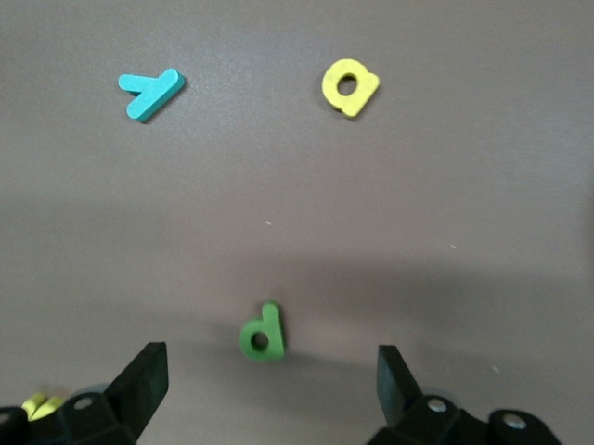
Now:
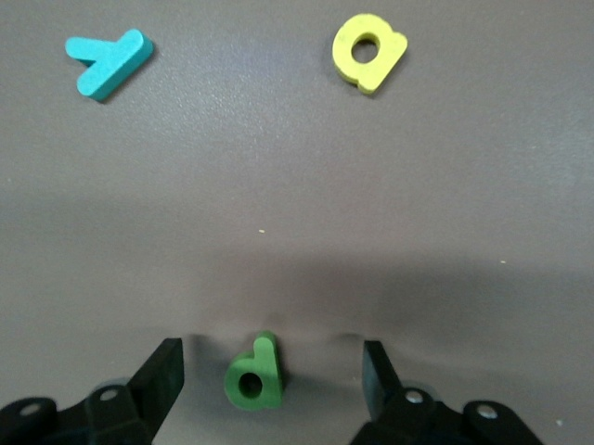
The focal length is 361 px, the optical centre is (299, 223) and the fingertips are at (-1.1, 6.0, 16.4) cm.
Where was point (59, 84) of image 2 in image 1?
[112, 109]
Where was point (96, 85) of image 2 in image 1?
[141, 110]
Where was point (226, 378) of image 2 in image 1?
[241, 335]
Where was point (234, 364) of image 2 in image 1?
[246, 324]
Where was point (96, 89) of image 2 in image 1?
[142, 113]
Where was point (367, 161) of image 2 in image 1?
[350, 170]
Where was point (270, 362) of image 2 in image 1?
[275, 324]
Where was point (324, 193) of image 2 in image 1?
[317, 193]
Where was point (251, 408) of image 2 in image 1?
[260, 360]
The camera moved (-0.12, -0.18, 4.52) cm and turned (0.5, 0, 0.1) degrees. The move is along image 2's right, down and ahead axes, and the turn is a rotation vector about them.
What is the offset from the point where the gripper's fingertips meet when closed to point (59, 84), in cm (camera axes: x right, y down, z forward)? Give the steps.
In image 1: (112, 109)
Lens distortion: small
With the camera's turn undone = (112, 109) rotated by (-0.5, 0, -0.1) degrees = (112, 113)
Parallax in x = 112 − 59 = 53 px
Pixels from centre = 112 − 299 = -187 px
Depth = (focal length × move right − pixels from centre × move ahead) / parallax = (361 × (-0.12) − (-187) × 4.52) / 53 = (-43.32 − (-845.24)) / 53 = 801.92 / 53 = 15.1 cm
Right of the camera ≈ -10.2 cm
Down from the camera ≈ -5.9 cm
Offset = (right, down, depth) − fingertips = (-10.2, -5.9, 15.1) − (-1.1, 6.0, 16.4) = (-9.1, -11.9, -1.3) cm
If I closed now, would that point be between the fingertips? no
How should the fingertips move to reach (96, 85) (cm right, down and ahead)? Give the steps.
In image 1: (141, 110)
Lens distortion: small
With the camera's turn undone = (141, 110) rotated by (-0.5, 0, -0.1) degrees = (141, 114)
Parallax in x = 141 − 96 = 45 px
Pixels from centre = 141 − 299 = -158 px
Depth = (focal length × move right − pixels from centre × move ahead) / parallax = (361 × (-0.12) − (-158) × 4.52) / 45 = (-43.32 − (-714.16)) / 45 = 670.84 / 45 = 14.9 cm
Right of the camera ≈ -8.5 cm
Down from the camera ≈ -5.8 cm
Offset = (right, down, depth) − fingertips = (-8.5, -5.8, 14.9) − (-1.1, 6.0, 16.4) = (-7.4, -11.8, -1.5) cm
If I closed now, would that point be between the fingertips? no
